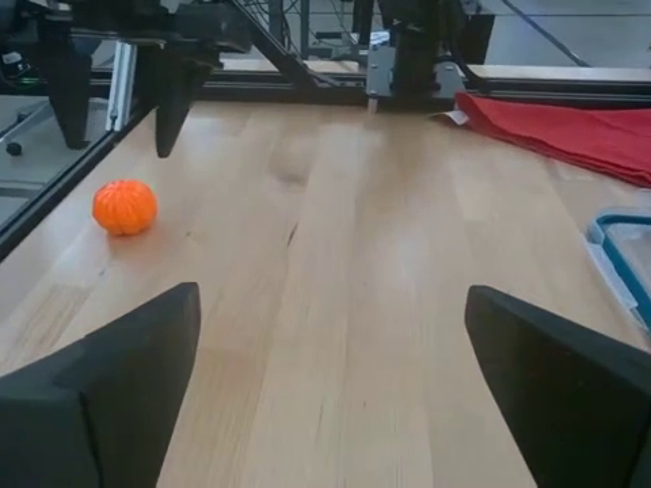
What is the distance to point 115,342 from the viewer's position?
0.071 m

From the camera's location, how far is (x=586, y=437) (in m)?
0.074

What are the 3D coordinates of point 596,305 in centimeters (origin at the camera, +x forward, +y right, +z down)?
(31.6, 18.4, 4.2)

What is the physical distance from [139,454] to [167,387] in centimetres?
1.4

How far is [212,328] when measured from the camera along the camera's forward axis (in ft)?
0.950

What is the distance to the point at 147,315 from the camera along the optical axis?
0.276 feet

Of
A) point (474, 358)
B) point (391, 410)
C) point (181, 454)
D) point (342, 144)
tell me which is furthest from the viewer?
point (342, 144)

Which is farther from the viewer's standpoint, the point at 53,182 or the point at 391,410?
the point at 53,182

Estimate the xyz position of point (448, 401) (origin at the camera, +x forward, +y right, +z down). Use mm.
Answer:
(254, 69, 89)

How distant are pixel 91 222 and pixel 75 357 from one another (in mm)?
358

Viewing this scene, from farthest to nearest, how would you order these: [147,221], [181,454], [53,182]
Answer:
[53,182] > [147,221] > [181,454]

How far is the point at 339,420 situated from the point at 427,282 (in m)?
0.130

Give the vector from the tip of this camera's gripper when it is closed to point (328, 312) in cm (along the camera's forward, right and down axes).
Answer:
(19.4, 0.0, 2.9)

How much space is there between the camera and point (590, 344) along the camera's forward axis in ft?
0.257

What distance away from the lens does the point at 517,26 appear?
378.2 cm

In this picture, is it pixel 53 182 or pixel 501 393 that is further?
pixel 53 182

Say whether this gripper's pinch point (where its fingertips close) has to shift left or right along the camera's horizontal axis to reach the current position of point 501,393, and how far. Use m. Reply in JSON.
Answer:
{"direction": "right", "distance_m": 0.035}

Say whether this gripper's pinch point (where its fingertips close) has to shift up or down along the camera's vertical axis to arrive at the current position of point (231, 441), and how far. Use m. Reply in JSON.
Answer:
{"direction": "down", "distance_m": 0.086}

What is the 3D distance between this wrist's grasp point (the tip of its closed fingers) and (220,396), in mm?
170

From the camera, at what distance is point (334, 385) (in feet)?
0.853

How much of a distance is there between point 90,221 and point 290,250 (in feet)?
0.612

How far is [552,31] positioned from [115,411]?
171.62 inches

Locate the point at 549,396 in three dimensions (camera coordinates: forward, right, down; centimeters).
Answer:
(8.1, 4.0, 2.7)

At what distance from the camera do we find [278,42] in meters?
0.562

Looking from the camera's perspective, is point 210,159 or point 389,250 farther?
point 210,159

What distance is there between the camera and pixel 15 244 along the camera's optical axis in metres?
0.358

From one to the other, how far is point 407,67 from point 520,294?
1.180ft
